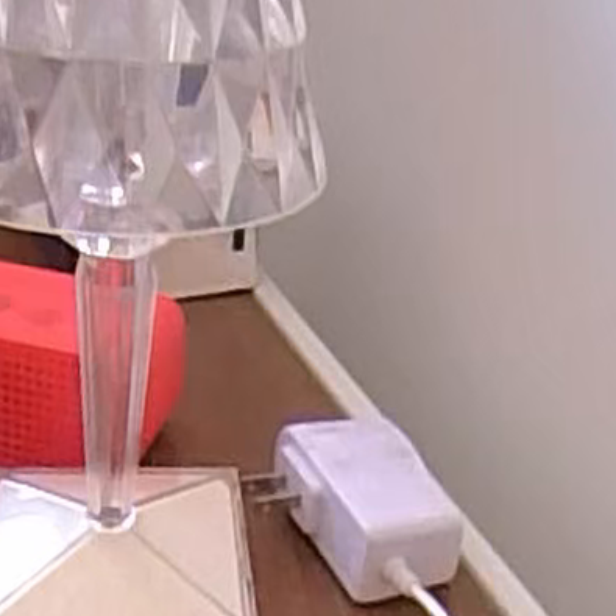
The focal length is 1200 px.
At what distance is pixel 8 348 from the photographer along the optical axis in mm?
417

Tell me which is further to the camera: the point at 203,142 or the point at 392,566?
the point at 392,566

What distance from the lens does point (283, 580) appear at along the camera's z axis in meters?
0.41

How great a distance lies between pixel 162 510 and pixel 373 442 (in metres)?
0.08

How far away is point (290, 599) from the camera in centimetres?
40.1

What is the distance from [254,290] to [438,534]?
22.6cm

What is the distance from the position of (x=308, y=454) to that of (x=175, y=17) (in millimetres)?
199

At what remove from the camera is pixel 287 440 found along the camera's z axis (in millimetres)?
432

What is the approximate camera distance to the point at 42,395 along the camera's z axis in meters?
0.42

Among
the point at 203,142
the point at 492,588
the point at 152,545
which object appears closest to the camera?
the point at 203,142

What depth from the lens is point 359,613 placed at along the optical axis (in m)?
0.40

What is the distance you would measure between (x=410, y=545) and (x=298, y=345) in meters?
0.18

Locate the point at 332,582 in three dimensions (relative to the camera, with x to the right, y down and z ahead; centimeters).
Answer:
(0.8, 9.1, 40.7)

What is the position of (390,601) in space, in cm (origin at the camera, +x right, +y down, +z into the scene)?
(2.7, 9.4, 39.5)

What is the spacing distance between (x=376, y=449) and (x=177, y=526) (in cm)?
8.2

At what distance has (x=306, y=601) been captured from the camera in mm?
401

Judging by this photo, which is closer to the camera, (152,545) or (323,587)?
(152,545)

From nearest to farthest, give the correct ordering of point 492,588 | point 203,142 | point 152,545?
point 203,142 < point 152,545 < point 492,588

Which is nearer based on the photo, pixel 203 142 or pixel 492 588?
pixel 203 142

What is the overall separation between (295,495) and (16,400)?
4.12 inches

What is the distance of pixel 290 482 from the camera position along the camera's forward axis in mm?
420

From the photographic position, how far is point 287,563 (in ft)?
1.35

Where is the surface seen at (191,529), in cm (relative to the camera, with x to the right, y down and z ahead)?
(-3.6, 6.9, 37.9)
